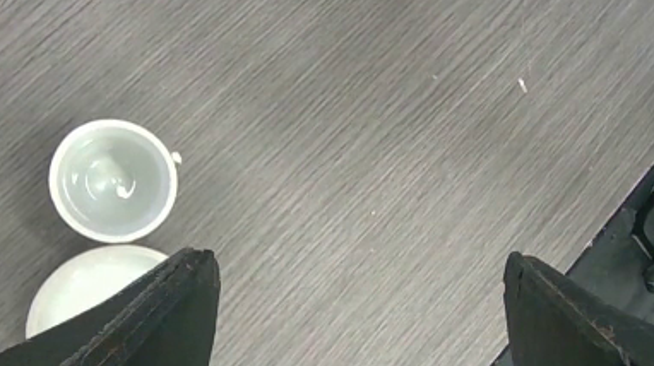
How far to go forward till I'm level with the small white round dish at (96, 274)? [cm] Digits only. 6.0
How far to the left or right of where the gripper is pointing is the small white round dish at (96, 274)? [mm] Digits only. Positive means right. -105
